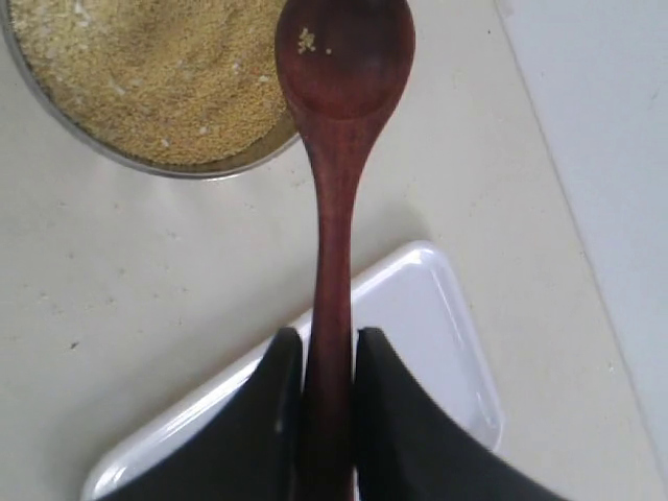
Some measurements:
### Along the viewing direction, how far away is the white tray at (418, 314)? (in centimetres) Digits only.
36.0

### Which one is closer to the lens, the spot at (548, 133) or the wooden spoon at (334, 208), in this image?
wooden spoon at (334, 208)

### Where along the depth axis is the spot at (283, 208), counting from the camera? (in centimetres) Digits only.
30.4

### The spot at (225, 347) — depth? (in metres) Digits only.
0.293

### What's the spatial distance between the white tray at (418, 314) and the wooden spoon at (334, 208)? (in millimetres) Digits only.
262

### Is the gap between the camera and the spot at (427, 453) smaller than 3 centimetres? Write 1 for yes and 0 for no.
0

